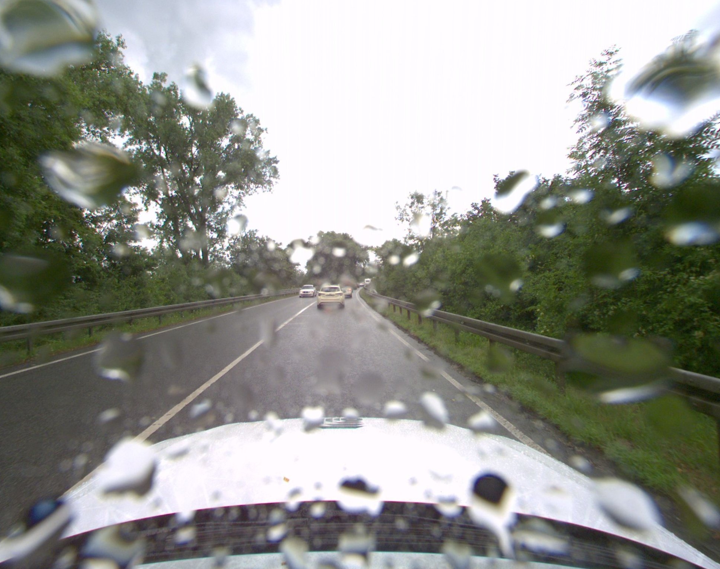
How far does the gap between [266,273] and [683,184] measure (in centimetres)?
4603

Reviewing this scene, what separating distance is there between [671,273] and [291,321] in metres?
11.7

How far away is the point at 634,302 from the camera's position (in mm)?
6514

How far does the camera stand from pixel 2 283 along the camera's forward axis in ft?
37.4

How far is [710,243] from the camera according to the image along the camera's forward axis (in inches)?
205

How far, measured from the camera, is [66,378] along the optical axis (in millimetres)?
5542

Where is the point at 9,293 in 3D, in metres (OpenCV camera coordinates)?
(-11.56, 0.31, 10.85)

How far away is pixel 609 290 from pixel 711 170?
230 centimetres

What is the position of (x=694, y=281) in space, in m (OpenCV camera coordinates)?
(3.98, -0.04, 4.75)

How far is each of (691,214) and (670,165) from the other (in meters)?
0.71

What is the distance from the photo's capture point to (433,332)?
1052cm

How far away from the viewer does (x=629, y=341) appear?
5710 millimetres

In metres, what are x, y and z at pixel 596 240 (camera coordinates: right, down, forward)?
(3.90, -0.73, 6.45)

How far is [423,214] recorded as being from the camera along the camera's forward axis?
36.4 meters

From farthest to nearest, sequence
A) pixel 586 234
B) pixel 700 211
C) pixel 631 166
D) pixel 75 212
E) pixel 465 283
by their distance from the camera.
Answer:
pixel 75 212
pixel 465 283
pixel 586 234
pixel 631 166
pixel 700 211

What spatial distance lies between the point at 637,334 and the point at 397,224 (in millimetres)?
33613

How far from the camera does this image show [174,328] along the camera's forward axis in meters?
12.3

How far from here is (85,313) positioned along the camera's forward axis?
1142 centimetres

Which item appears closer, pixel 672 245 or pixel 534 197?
pixel 672 245

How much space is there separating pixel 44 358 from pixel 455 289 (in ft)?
35.4

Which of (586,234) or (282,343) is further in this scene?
(282,343)

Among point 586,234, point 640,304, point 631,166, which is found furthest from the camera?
point 586,234

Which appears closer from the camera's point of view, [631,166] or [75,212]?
[631,166]
